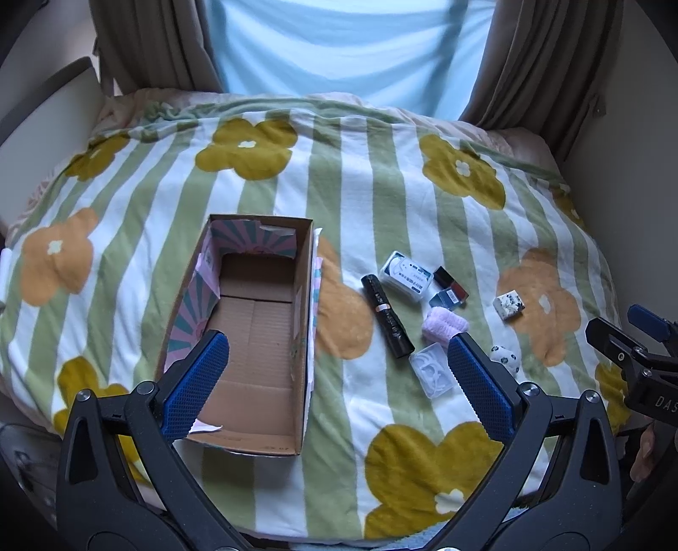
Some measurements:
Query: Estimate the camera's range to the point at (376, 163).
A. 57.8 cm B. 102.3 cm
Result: A
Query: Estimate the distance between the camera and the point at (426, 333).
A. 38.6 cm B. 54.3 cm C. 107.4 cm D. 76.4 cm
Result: A
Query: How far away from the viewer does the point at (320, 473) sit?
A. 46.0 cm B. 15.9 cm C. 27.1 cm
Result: C
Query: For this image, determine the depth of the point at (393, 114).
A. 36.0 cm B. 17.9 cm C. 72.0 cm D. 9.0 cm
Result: C
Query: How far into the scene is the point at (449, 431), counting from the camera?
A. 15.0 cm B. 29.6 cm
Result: B
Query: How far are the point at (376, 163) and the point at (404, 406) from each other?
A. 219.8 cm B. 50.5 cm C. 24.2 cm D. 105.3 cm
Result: B
